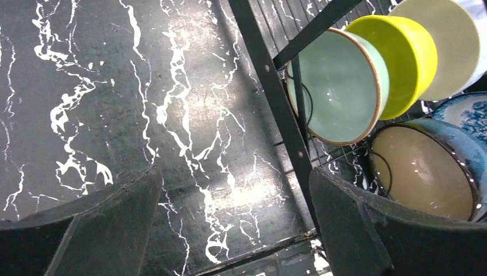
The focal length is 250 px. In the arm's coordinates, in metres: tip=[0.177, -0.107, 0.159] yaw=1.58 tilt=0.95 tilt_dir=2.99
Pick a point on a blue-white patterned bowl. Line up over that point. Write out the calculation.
Blue-white patterned bowl: at (462, 111)
Spot straight below the gripper: (210, 161)
Gap right in the picture: about 0.333 m
Gap up in the picture: about 0.066 m
Picture right, in the arm's axes = (cos(yaw), sin(yaw)) = (cos(1.58), sin(1.58)) = (-0.009, 1.000)
Picture up, in the arm's axes = (-sin(yaw), cos(yaw)) = (-1.000, -0.009)
Move = gap right * picture right + gap up * picture up = 0.333 * (-0.009, 1.000) + 0.066 * (-1.000, -0.009) = (-0.069, 0.332) m
Target = tip + move = (0.177, -0.107) + (-0.069, 0.332) = (0.108, 0.225) m
Distance to move = sqrt((-0.069)^2 + 0.332^2) = 0.339 m
Lined up to begin with (within 0.02 m)? 0.339 >= 0.02, so no
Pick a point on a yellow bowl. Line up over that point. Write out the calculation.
Yellow bowl: at (399, 37)
Spot straight below the gripper: (210, 161)
Gap right in the picture: about 0.159 m
Gap up in the picture: about 0.115 m
Picture right, in the arm's axes = (cos(yaw), sin(yaw)) = (cos(1.58), sin(1.58)) = (-0.009, 1.000)
Picture up, in the arm's axes = (-sin(yaw), cos(yaw)) = (-1.000, -0.009)
Move = gap right * picture right + gap up * picture up = 0.159 * (-0.009, 1.000) + 0.115 * (-1.000, -0.009) = (-0.116, 0.158) m
Target = tip + move = (0.177, -0.107) + (-0.116, 0.158) = (0.061, 0.051) m
Distance to move = sqrt((-0.116)^2 + 0.158^2) = 0.196 m
Lined up to begin with (within 0.02 m)? 0.196 >= 0.02, so no
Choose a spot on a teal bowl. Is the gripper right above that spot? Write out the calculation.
Teal bowl: at (344, 68)
Spot straight below the gripper: (210, 161)
Gap right in the picture: about 0.123 m
Gap up in the picture: about 0.093 m
Picture right, in the arm's axes = (cos(yaw), sin(yaw)) = (cos(1.58), sin(1.58)) = (-0.009, 1.000)
Picture up, in the arm's axes = (-sin(yaw), cos(yaw)) = (-1.000, -0.009)
Move = gap right * picture right + gap up * picture up = 0.123 * (-0.009, 1.000) + 0.093 * (-1.000, -0.009) = (-0.094, 0.122) m
Target = tip + move = (0.177, -0.107) + (-0.094, 0.122) = (0.083, 0.015) m
Distance to move = sqrt((-0.094)^2 + 0.122^2) = 0.154 m
Lined up (within 0.02 m)? 0.154 >= 0.02, so no
